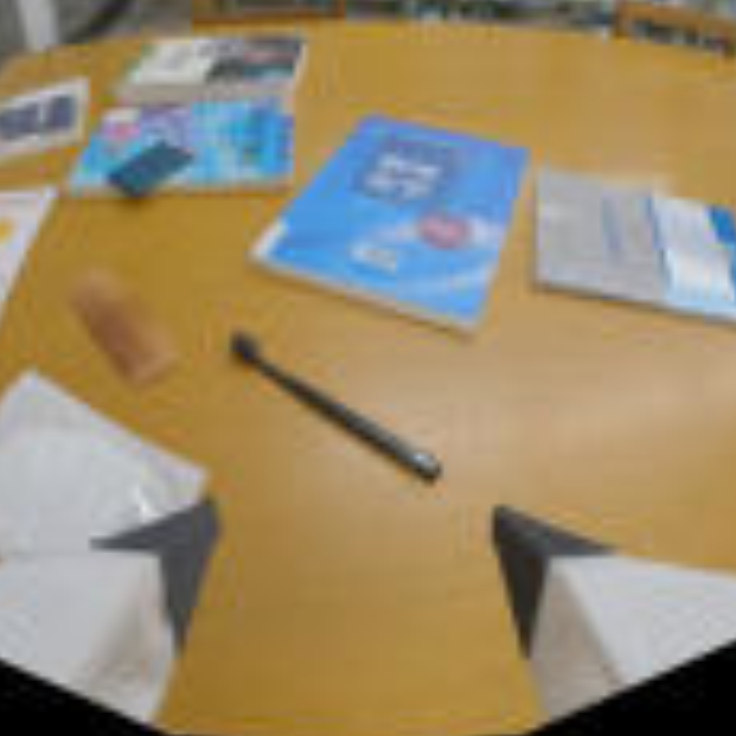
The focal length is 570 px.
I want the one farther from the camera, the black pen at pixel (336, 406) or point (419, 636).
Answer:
The more distant is the black pen at pixel (336, 406).
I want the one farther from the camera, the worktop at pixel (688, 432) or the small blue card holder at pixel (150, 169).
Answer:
The more distant is the small blue card holder.
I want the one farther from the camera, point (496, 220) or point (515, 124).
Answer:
The more distant is point (515, 124).
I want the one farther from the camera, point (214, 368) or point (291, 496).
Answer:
The more distant is point (214, 368).
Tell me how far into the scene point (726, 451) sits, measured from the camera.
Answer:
Roughly 382 millimeters from the viewpoint.
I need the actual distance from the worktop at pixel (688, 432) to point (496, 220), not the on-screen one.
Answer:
Straight line: 271 millimeters.
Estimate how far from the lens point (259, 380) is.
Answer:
I'd estimate 416 millimeters.
